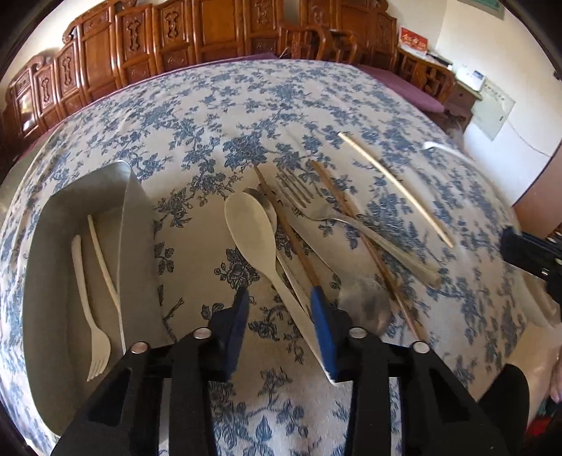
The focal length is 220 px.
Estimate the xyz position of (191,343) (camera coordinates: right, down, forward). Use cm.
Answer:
(-3.3, 3.9, 6.8)

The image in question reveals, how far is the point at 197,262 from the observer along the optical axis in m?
0.155

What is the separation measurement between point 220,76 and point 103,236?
425 mm

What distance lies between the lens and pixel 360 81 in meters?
0.417

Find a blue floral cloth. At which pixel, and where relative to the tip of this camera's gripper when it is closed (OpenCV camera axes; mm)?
(218, 116), offset (-89, -209, 133)

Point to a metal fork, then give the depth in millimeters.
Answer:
(334, 215), 179 millimeters

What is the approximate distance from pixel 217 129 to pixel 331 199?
17.2 centimetres

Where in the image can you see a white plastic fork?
[100,343]

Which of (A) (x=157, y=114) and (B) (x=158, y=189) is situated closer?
(B) (x=158, y=189)

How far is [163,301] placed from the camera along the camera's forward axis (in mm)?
137

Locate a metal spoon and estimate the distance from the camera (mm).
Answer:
[365,305], 139 mm

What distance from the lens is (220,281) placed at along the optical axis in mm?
149

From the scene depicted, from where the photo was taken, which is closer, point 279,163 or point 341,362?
point 341,362

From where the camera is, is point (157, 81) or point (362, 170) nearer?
point (362, 170)

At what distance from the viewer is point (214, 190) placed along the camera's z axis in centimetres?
19.1

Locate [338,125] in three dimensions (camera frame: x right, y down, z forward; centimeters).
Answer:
(8.2, -16.2, 27.0)

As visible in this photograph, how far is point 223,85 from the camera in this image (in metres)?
0.337

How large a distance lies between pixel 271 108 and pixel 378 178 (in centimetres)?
18.8

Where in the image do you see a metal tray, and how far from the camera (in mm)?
(137,225), 129 mm

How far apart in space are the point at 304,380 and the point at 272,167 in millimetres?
190

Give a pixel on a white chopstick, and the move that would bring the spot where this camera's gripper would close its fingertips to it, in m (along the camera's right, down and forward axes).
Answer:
(104, 263), offset (-0.152, -0.013, 0.009)

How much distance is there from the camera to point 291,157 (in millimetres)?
221

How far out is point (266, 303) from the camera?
14.3cm
